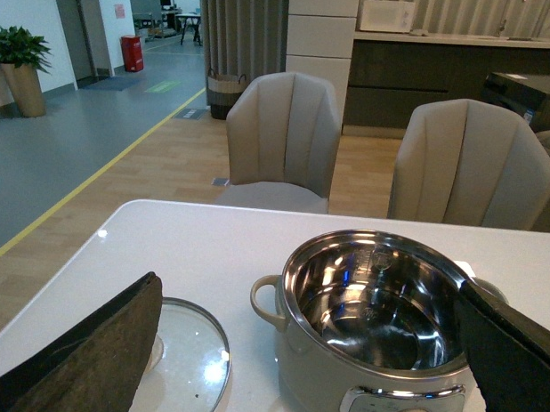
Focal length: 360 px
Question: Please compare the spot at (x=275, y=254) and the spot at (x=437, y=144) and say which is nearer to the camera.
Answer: The spot at (x=275, y=254).

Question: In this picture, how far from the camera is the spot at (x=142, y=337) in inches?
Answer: Around 3.4 inches.

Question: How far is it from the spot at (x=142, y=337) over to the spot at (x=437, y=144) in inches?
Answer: Around 47.1 inches.

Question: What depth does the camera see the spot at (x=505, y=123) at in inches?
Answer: Around 43.3 inches.

